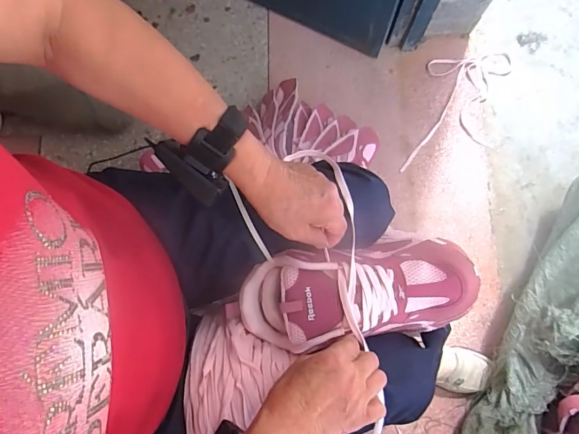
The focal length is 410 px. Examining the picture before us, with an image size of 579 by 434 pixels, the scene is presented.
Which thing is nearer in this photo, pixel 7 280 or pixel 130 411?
pixel 7 280

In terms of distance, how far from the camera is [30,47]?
276mm

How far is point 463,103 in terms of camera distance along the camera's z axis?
1001 millimetres

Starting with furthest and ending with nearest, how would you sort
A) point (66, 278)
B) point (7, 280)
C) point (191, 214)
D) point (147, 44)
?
point (191, 214), point (147, 44), point (66, 278), point (7, 280)

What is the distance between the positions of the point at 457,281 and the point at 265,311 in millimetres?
213

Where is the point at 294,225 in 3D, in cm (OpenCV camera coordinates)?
(0.4, 0.8, 37.4)

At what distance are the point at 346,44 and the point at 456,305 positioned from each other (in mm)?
758

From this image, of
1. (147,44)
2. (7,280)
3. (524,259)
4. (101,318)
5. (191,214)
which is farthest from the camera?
(524,259)

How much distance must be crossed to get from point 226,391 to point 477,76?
0.979m

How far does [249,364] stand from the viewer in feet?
1.354

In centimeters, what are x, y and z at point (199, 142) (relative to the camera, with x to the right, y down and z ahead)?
(-7.3, -6.1, 33.4)

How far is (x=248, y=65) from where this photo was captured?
0.999 m

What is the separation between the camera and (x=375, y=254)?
0.465 metres

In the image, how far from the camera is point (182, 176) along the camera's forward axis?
1.258 ft

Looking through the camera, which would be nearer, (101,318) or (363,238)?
(101,318)

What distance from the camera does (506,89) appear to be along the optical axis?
1.061 m

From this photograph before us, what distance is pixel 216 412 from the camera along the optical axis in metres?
0.392

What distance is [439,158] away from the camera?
96.0cm

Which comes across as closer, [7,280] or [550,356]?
[7,280]

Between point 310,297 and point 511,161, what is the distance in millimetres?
832

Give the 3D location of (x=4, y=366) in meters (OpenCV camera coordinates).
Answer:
(-0.123, 0.064, 0.177)

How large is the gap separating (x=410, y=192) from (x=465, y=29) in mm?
437

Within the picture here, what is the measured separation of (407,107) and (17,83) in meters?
0.817
